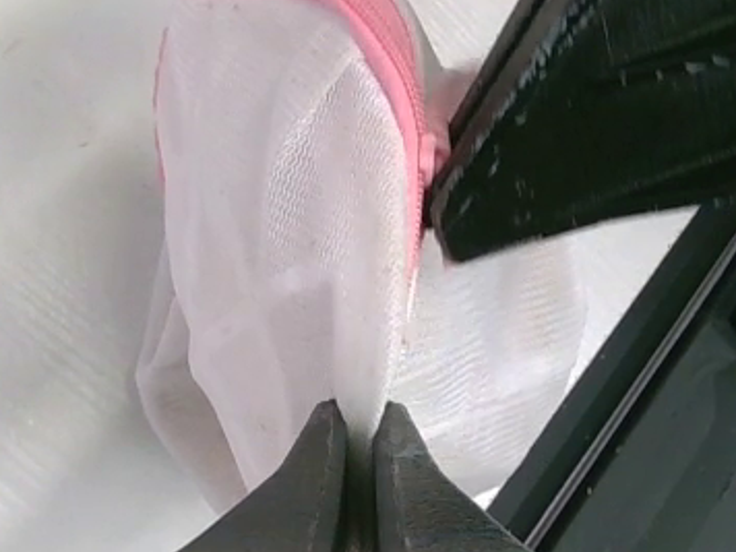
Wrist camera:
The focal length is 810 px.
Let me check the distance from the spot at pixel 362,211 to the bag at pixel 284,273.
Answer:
2.1 centimetres
